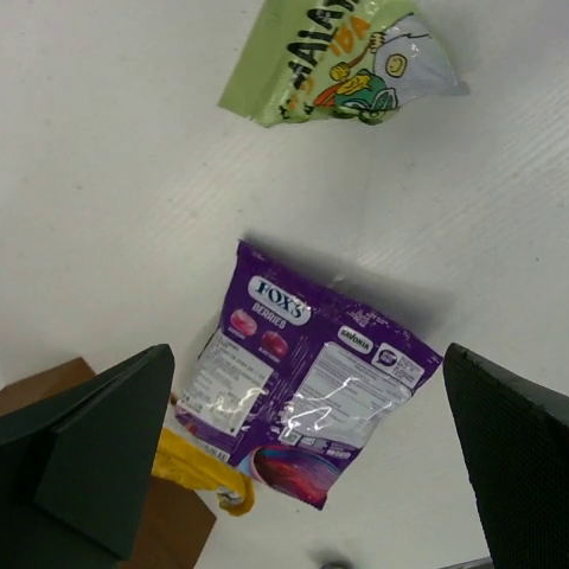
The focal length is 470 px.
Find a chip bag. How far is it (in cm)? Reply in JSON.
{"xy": [319, 58], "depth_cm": 21.2}
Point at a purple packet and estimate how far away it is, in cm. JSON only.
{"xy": [301, 370], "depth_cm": 28.4}
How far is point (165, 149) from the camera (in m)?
0.269
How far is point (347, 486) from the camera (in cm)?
38.3
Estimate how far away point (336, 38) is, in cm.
20.8
